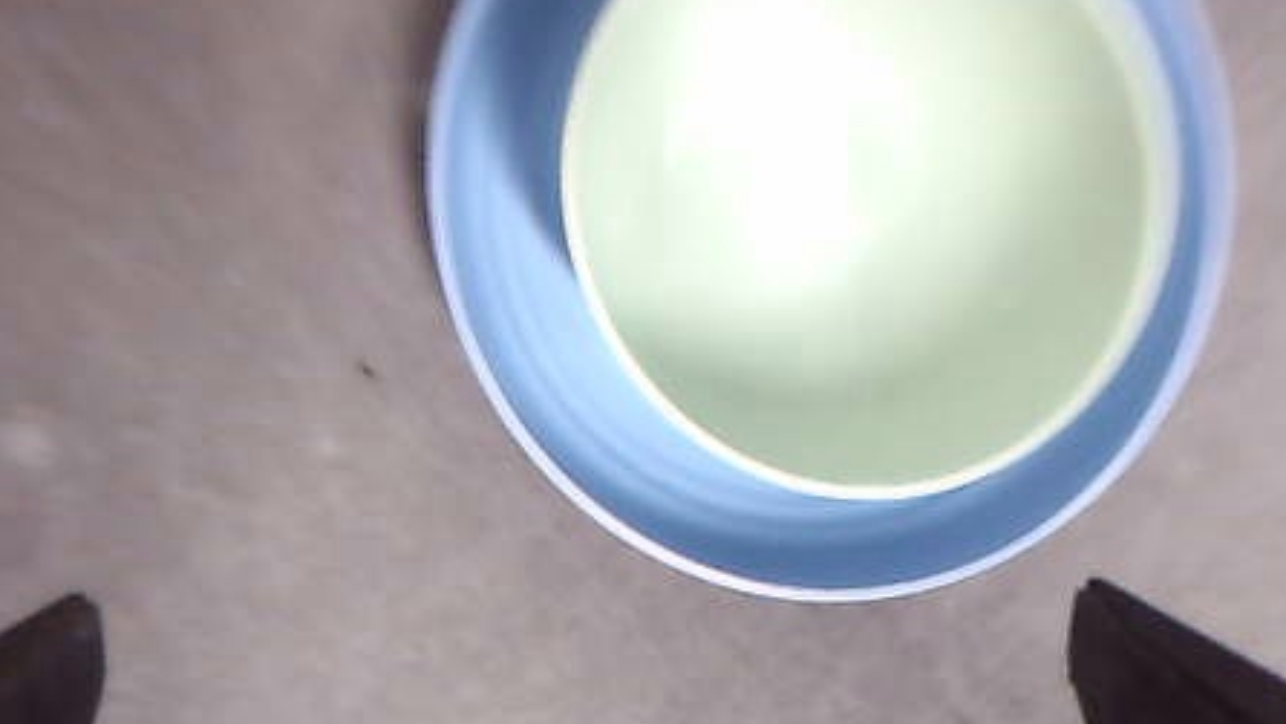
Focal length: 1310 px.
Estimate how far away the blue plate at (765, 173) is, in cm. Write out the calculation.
Physical span: about 20.6 cm
Edge pixels: (428, 173), (1229, 173)
Span in pixels = 1229 - 428 = 801 px
Distance from the camera = focal length * physical span / span in pixels = 1310 * 20.6 / 801 = 33.7 cm
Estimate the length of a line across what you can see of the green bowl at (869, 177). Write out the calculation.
Physical span: about 13.9 cm
Edge pixels: (563, 174), (1177, 174)
Span in pixels = 1177 - 563 = 614 px
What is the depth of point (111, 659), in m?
0.320
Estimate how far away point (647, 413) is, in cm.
33.4
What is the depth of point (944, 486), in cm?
29.0
